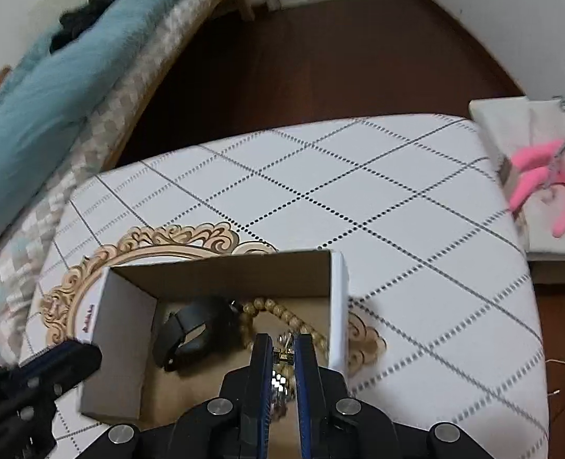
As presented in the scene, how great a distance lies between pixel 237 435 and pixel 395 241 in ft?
0.693

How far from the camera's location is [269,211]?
0.296 meters

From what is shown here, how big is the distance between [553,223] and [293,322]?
54.0 centimetres

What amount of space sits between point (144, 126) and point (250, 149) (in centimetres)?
120.7

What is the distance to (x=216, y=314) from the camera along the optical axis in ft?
0.677

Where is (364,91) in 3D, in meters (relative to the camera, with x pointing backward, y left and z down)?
(-1.055, -0.291, -0.501)

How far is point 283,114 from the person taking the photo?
3.571 feet

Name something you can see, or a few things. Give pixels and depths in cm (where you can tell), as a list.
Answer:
- open box [339, 304]: 16.1 cm
- black band [194, 332]

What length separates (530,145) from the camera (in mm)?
524

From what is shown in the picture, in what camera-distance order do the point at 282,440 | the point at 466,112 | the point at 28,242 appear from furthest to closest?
the point at 466,112 > the point at 28,242 > the point at 282,440

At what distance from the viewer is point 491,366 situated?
6.82 inches

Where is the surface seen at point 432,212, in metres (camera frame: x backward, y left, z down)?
(-0.250, -0.126, -0.016)

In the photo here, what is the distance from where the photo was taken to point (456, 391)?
174mm

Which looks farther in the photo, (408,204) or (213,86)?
(213,86)

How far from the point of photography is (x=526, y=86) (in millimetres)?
733

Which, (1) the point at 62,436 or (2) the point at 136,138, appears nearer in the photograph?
(1) the point at 62,436

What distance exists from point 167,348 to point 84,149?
0.480 meters

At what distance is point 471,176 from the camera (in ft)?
0.843
